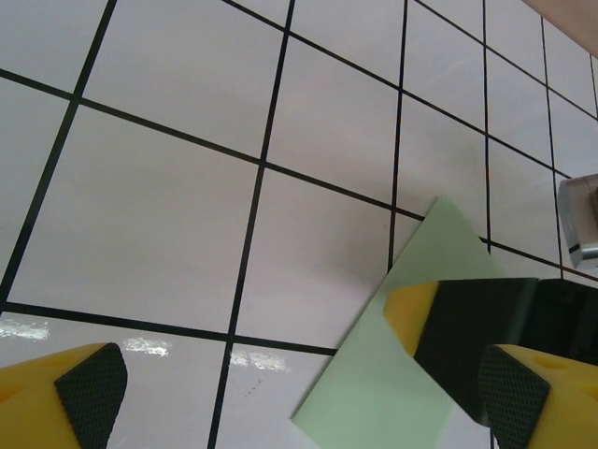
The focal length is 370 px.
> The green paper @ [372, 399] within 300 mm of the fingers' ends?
Yes.
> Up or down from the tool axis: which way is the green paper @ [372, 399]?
Down.
